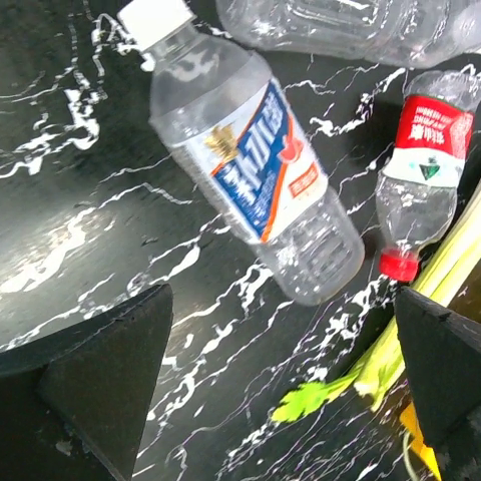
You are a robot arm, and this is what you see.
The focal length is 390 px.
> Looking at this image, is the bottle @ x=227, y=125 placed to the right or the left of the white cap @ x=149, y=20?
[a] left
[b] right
[b] right
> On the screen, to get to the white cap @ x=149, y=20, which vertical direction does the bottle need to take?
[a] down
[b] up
[b] up
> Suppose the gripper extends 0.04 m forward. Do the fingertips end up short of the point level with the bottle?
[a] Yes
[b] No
[a] Yes
